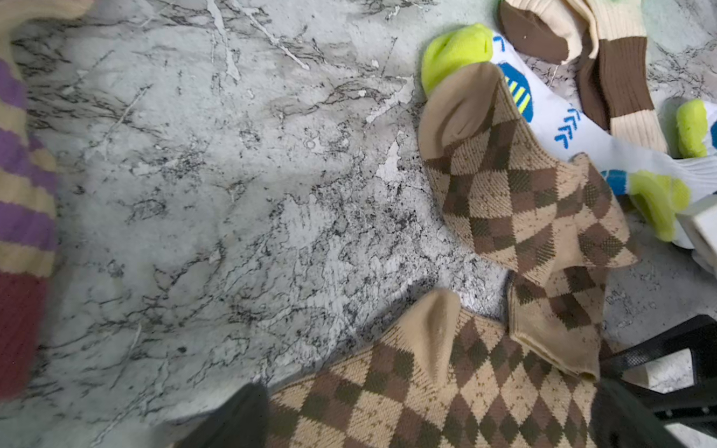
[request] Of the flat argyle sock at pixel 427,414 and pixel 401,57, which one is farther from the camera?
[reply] pixel 401,57
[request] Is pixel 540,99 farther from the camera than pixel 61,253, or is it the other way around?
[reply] pixel 540,99
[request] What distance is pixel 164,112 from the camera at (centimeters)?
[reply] 20.1
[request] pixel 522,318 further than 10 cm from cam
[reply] Yes
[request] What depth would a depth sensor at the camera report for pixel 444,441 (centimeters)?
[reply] 19.4
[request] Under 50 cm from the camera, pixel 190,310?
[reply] Yes
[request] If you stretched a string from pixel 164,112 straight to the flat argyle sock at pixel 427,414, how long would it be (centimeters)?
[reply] 20.1
